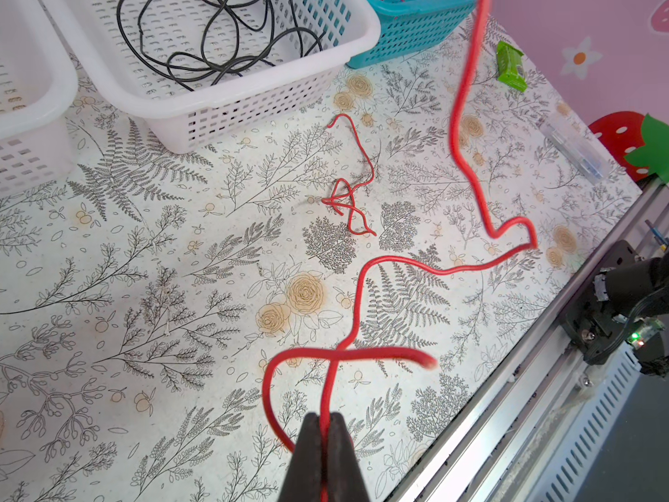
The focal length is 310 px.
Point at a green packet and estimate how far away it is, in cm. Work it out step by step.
Location: (511, 64)
Edges: (511, 45), (512, 88)
Size in pixels = √((512 - 511)² + (88 - 45)²) = 43 px
True size ≈ 7.5 cm
Distance = focal length · true size / size in pixels = 310 · 7.5 / 43 = 54.1 cm
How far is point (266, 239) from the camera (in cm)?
31.1
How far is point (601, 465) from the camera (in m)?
0.327
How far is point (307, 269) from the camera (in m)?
0.312
